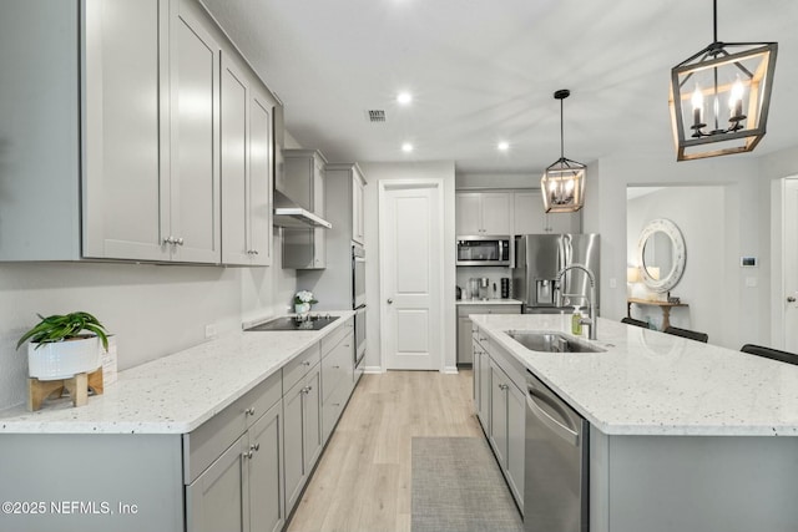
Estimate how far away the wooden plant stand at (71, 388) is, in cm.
109.3
